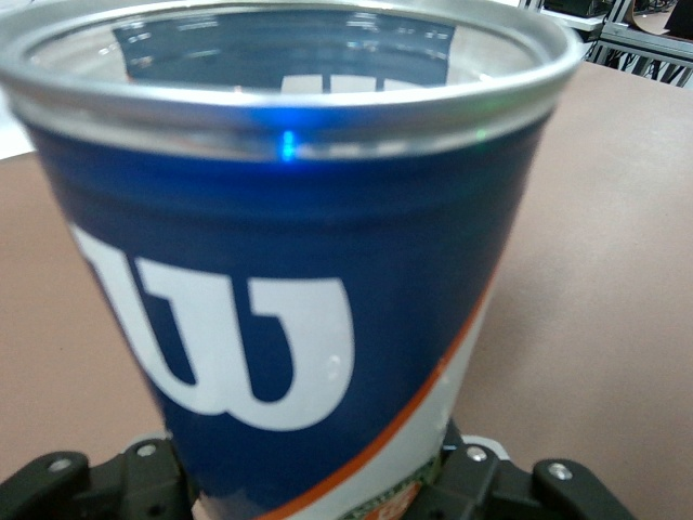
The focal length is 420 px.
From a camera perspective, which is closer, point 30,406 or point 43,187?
point 30,406

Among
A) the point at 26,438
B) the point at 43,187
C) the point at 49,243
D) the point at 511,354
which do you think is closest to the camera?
the point at 26,438

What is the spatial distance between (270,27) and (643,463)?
28.2 cm

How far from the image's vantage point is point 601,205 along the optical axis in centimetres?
44.6

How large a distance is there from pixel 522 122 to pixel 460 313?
0.144 feet

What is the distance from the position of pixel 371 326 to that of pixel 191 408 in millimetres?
39

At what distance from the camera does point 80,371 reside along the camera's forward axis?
241mm

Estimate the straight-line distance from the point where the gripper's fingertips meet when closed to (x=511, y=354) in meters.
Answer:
0.167

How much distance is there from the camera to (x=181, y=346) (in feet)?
0.228

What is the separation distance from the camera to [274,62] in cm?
13.5

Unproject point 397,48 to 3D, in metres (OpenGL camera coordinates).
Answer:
(0.015, 0.068, -0.132)

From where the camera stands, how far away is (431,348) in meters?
0.081

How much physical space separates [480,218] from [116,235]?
2.47 inches

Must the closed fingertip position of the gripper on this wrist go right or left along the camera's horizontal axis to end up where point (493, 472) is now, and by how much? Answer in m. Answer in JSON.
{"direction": "right", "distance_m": 0.046}

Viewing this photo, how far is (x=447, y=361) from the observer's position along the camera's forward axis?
4.18 inches

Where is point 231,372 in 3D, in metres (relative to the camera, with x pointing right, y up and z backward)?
(-0.020, -0.018, -0.070)

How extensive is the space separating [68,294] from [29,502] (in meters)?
0.231

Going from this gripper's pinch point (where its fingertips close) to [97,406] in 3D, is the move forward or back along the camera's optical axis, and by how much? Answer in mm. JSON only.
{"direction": "forward", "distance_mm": 62}

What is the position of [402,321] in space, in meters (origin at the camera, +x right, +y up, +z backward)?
(0.009, -0.010, -0.071)

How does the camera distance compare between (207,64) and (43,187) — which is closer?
(207,64)

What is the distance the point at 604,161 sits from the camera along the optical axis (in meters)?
0.532

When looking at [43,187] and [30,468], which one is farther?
[43,187]

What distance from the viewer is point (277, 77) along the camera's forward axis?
14.0cm

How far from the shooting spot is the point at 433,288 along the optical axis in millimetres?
73

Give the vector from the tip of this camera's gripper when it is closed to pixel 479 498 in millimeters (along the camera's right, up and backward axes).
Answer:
(39, 11, 73)

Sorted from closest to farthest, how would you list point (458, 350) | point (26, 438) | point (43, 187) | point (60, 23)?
point (60, 23), point (458, 350), point (26, 438), point (43, 187)

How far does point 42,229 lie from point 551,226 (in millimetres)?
447
